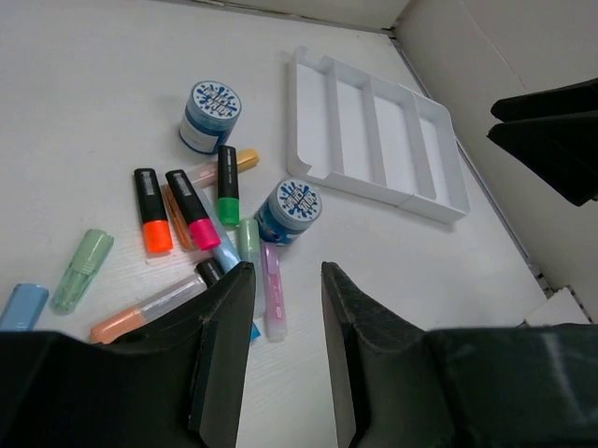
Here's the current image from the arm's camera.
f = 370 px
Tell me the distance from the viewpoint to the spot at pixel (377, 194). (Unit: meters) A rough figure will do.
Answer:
Approx. 0.58 meters.
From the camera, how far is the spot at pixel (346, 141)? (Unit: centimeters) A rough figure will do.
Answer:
Approx. 62 centimeters.
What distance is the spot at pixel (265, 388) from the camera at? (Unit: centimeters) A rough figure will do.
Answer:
Approx. 39 centimeters.
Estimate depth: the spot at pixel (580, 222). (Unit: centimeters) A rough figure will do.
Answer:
Approx. 69 centimeters.
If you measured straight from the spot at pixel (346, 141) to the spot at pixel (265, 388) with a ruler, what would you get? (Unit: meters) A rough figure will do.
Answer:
Approx. 0.41 meters.
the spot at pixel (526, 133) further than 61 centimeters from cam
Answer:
No.
